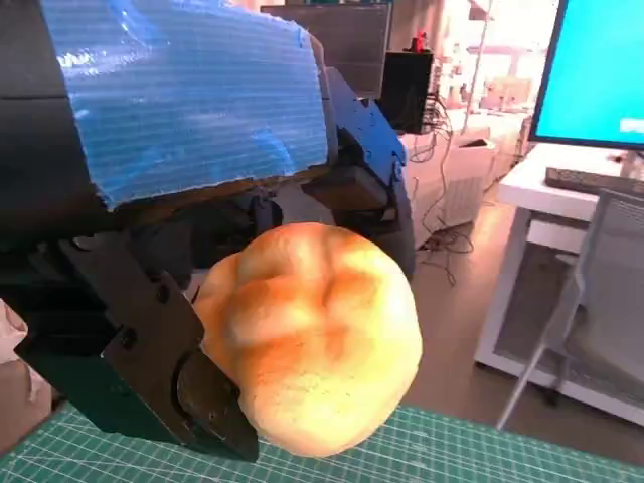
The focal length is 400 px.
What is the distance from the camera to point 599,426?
127.5 centimetres

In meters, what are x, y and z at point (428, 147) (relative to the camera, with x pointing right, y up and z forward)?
(0.524, 0.471, 1.924)

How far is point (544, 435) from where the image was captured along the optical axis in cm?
122.0

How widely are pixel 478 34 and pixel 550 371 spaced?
10.216 ft

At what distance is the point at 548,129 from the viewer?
39.81 inches

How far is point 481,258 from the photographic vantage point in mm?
2545

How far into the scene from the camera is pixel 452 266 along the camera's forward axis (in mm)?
2372

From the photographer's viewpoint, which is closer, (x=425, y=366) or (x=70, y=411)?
(x=70, y=411)

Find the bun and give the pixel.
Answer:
(313, 337)

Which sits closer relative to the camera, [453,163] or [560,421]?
[560,421]

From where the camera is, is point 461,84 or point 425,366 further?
point 461,84

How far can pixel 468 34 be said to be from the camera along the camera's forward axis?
11.052 feet

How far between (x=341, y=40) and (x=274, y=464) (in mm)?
1606

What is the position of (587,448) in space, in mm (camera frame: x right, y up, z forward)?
(811, -623, 1190)

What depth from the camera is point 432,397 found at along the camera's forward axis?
4.347 ft

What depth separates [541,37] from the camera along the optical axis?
3.590m

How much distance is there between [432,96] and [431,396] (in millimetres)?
1296

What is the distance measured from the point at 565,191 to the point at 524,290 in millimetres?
479
